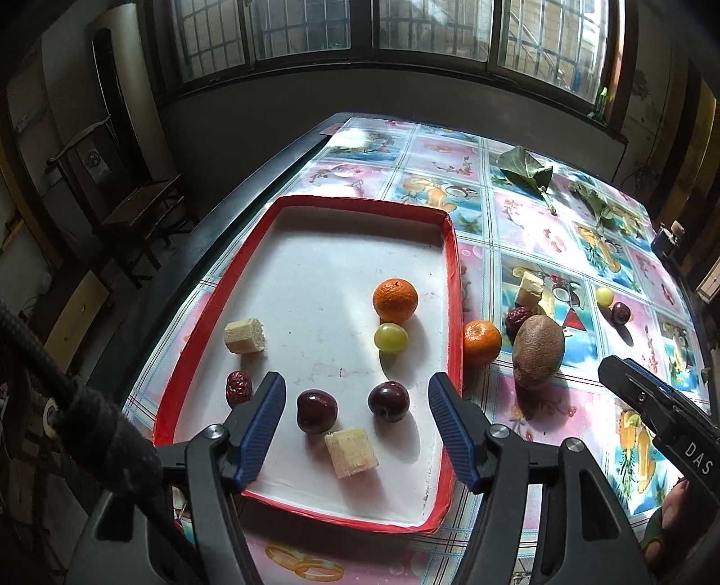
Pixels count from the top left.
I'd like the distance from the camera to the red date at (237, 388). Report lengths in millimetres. approximately 175mm
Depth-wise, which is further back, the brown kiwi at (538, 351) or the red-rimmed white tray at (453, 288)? the red-rimmed white tray
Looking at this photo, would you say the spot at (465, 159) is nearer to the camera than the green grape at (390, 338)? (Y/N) N
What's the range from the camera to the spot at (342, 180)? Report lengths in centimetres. approximately 37.2cm
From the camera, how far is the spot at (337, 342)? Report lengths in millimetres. approximately 217mm
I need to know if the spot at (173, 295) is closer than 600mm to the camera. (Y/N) Y
